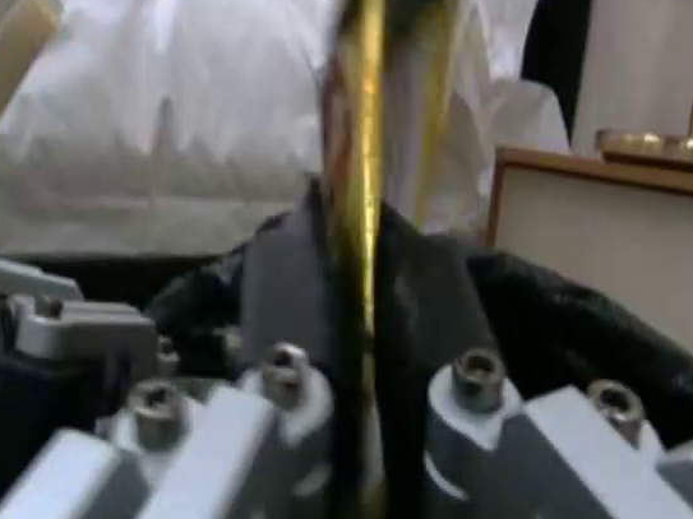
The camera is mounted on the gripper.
In three-dimensional space, how far apart are the surface at [119, 1] and the surface at [586, 14] (cm)? A rough figure will do. Tell me briefly.
Straight-line distance, the surface at [119, 1] to the surface at [586, 14]: 90 cm.

How far off is the surface at [83, 73] from whoever took this picture (cm)? A rough figure will do. Tell me briefly.
The distance from the camera to the surface at [83, 73] is 48 cm.

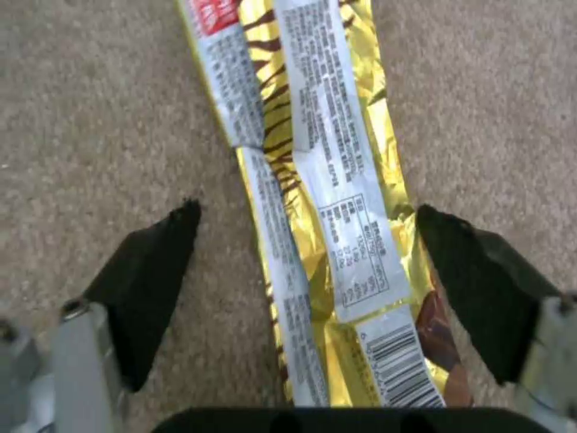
In three-dimensional space, how far apart are the surface at [148, 147] and the surface at [90, 38] (cm)? A rough figure will do. Tell me briefly.
Straight-line distance, the surface at [148, 147] to the surface at [90, 38]: 5 cm.

How far off is the surface at [148, 147] from whoever took this picture (cm)? A rough figure will do. Tell me briefly.
The distance from the camera to the surface at [148, 147] is 13 cm.

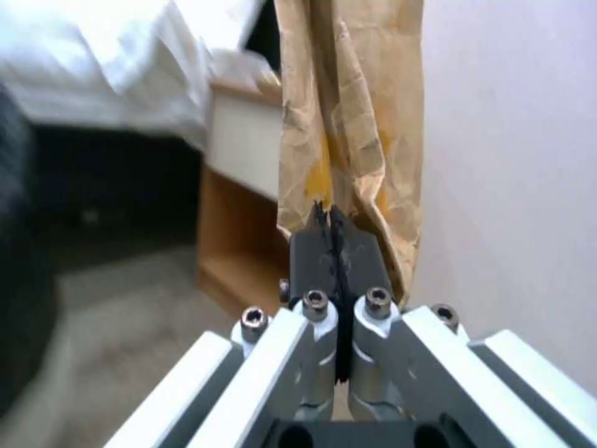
In three-dimensional space, how far apart are the brown paper bag at [351, 112] and the surface at [124, 27] (cm)? A rough figure will do. Tell me briefly.
Straight-line distance, the brown paper bag at [351, 112] to the surface at [124, 27]: 63 cm.

How far off is the surface at [129, 289] from whoever took this picture (cm)? A rough figure will do. Tell me briefly.
The distance from the camera to the surface at [129, 289] is 84 cm.

